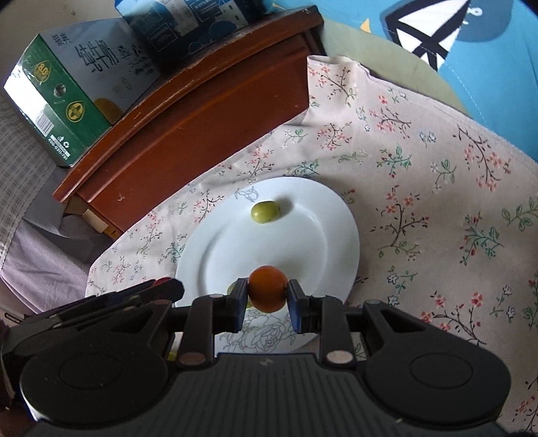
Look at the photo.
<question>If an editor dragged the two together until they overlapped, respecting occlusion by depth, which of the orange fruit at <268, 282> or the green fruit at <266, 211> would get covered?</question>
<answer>The green fruit</answer>
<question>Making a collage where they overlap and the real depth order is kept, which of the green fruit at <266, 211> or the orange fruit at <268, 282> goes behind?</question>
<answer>The green fruit</answer>
